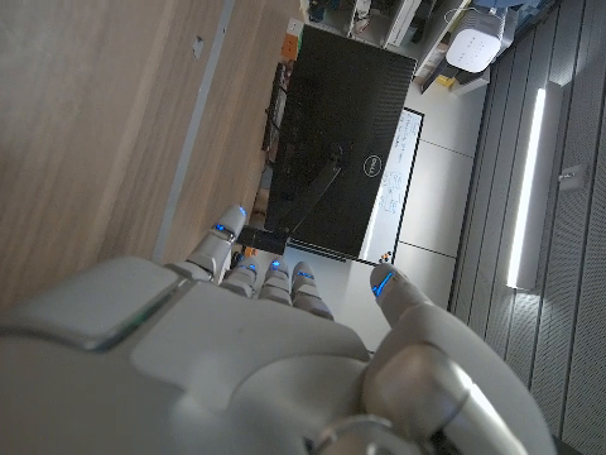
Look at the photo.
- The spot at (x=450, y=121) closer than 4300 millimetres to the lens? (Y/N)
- Y
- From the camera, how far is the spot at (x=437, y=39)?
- 1786 millimetres
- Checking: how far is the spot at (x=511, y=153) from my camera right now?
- 1848 millimetres
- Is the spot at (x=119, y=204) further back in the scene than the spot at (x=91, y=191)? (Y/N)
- Y
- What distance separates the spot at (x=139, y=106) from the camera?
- 191 millimetres
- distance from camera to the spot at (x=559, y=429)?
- 1187 millimetres
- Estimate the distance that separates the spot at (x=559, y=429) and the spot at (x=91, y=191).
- 1914 millimetres
